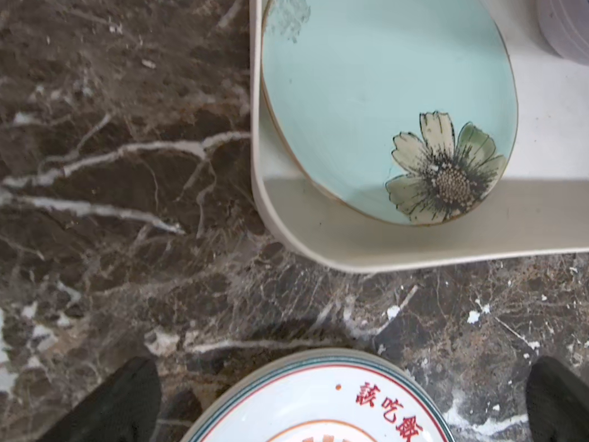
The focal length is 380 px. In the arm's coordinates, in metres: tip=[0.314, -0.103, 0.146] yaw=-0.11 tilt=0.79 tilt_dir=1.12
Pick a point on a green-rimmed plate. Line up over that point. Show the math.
Green-rimmed plate: pixel (385, 62)
Spot straight below the gripper: (260, 321)
Error right in the image ≈ 0.081 m
Error up in the image ≈ 0.167 m
Image right, in the arm's axes = (cos(yaw), sin(yaw)) = (cos(-0.11), sin(-0.11)) = (0.994, -0.110)
Image up, in the arm's axes = (-sin(yaw), cos(yaw)) = (0.110, 0.994)
Move = error right × image right + error up × image up = 0.081 × (0.994, -0.110) + 0.167 × (0.110, 0.994) = (0.099, 0.157) m
New position = tip + move = (0.314, -0.103) + (0.099, 0.157) = (0.413, 0.054) m
Length of the move = √(0.099² + 0.157²) = 0.186 m
Lined up before moving (within 0.02 m)? 0.186 ≥ 0.02, so no
